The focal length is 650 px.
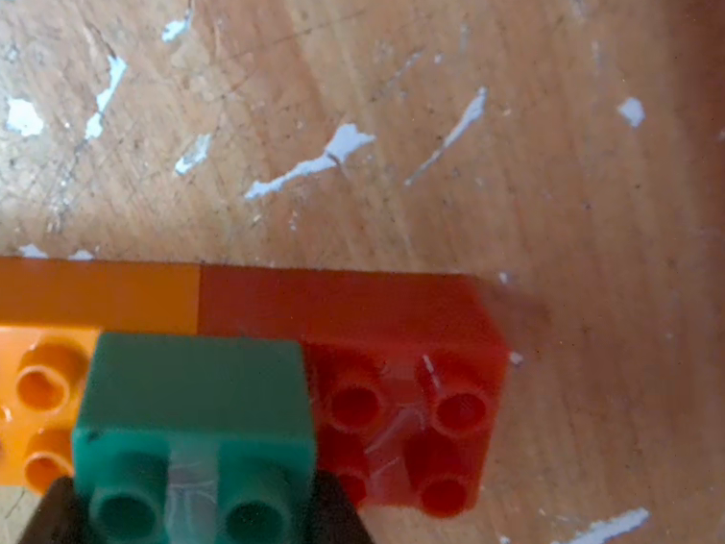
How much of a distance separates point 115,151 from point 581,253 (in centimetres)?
8.4

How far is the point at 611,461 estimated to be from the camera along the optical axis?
15.5cm

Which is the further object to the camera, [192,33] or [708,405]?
[708,405]

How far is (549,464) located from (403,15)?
9.3cm

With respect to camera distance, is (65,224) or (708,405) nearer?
(65,224)

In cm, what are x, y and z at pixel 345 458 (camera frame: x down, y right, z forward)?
(2.7, -0.4, 11.3)

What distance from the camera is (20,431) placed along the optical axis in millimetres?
104

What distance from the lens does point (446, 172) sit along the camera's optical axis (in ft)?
0.381

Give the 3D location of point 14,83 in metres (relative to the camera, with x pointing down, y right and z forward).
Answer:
(-0.028, -0.056, 0.093)

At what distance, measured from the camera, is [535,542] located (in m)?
0.164

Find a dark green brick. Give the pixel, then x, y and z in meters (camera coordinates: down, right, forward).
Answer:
[197,538], at (0.031, -0.022, 0.086)

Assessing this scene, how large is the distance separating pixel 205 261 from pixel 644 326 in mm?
82

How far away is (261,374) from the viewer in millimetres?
95

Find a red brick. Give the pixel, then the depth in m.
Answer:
(408, 418), 0.116 m

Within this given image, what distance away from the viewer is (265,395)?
0.298 ft

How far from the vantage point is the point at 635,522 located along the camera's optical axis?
0.165m

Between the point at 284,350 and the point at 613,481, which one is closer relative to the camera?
the point at 284,350

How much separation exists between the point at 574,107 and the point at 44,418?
0.097 metres

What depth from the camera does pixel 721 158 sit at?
0.408 feet
